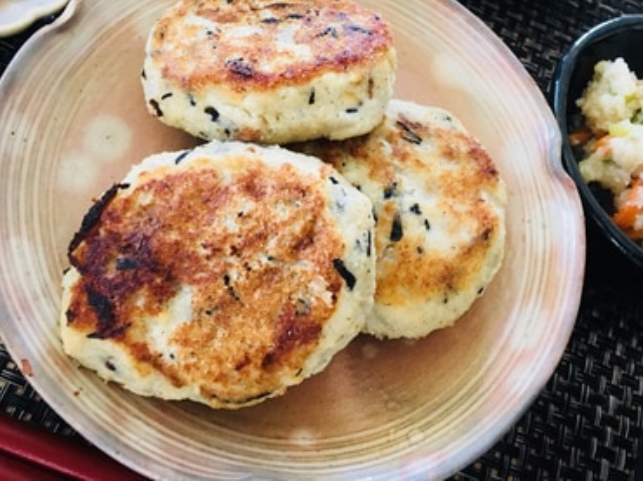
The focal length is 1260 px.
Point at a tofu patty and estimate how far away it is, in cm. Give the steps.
Pixel: (218, 275)
Opposite edges: (61, 320), (371, 233)
Span in the image = sqrt((371 - 61)**2 + (320 - 233)**2) = 322 px
Actual span ~ 8.1 cm
Distance from the camera = focal length * actual span / span in the image = 1260 * 8.1 / 322 = 31.7 cm
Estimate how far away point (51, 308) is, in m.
0.320
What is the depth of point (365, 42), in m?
0.344
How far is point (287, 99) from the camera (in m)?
0.333
